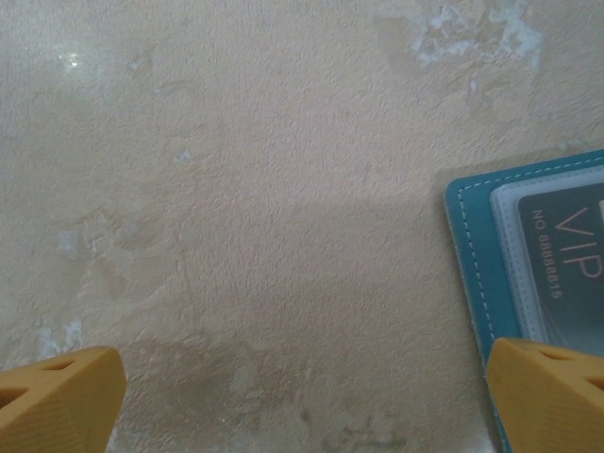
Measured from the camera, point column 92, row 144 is 0.119 m away.
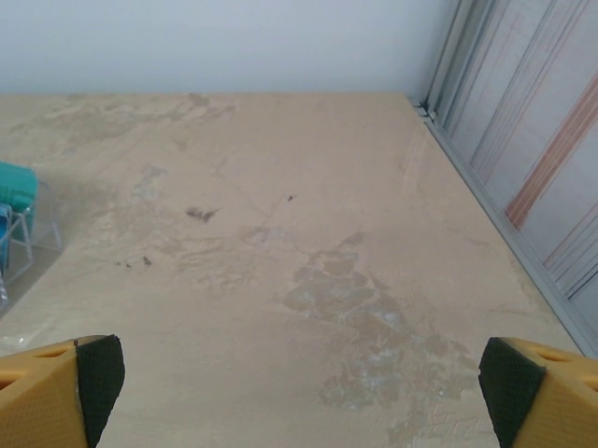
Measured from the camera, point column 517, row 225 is 0.468 m away.
